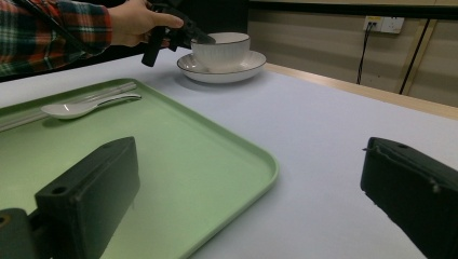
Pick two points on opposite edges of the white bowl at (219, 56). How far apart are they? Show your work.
Real size ≈ 10.2 cm
Edge pixels: (192, 52), (247, 52)
Size in pixels = 247 - 192 = 55 px
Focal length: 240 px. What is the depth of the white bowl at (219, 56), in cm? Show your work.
Distance from the camera = focal length * real size / size in pixels = 240 * 10.2 / 55 = 44.5 cm
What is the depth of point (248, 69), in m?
0.413
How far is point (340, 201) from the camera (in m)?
0.205
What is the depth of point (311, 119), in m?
0.323
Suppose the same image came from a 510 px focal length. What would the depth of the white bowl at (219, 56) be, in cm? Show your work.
Distance from the camera = focal length * real size / size in pixels = 510 * 10.2 / 55 = 94.6 cm
